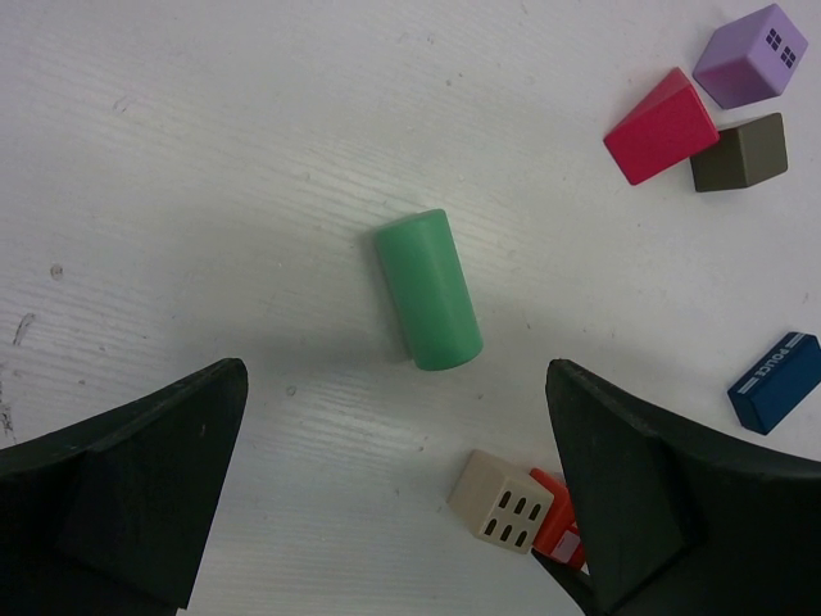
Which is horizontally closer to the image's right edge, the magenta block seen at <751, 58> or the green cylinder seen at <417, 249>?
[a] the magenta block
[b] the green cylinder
[a]
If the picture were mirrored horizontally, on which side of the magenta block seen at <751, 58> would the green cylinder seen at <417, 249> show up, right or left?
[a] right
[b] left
[a]
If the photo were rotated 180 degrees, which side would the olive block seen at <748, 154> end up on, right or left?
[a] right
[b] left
[b]
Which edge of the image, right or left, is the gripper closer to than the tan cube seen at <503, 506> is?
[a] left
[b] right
[a]
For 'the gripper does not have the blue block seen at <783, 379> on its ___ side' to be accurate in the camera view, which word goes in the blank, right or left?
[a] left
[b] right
[a]
